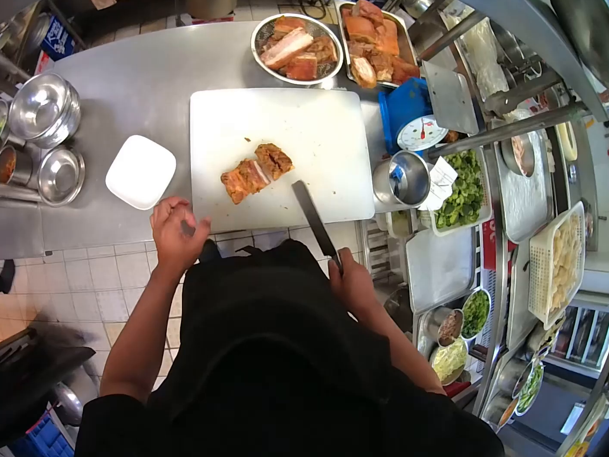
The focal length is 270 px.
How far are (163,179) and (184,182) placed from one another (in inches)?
2.29

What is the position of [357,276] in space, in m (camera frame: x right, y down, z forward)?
(0.104, 0.094, 0.508)

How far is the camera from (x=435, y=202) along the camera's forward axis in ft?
2.347

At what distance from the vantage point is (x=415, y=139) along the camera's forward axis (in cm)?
67.7

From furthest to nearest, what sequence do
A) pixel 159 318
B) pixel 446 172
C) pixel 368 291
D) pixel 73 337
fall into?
pixel 73 337 > pixel 446 172 > pixel 368 291 > pixel 159 318

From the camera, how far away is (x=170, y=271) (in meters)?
0.413

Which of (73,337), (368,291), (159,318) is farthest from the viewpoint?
(73,337)

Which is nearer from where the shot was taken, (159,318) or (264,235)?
(159,318)

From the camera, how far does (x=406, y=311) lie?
1.466 m

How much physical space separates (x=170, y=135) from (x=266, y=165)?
0.830 ft

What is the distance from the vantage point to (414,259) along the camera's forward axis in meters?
1.023

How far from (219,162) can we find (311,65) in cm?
32.5

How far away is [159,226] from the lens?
0.421 metres

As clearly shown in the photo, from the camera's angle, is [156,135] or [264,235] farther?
[264,235]

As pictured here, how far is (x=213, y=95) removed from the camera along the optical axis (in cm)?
56.2

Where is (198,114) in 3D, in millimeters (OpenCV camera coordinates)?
(-248, -273, 560)

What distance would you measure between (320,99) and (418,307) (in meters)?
0.885

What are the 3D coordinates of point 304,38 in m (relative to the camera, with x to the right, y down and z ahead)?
(0.018, -0.453, 0.523)

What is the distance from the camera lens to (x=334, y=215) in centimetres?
64.3

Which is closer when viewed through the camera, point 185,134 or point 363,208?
point 185,134

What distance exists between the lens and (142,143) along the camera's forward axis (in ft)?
1.593

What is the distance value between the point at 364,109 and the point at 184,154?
48.8 cm

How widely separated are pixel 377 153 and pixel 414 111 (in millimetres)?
161
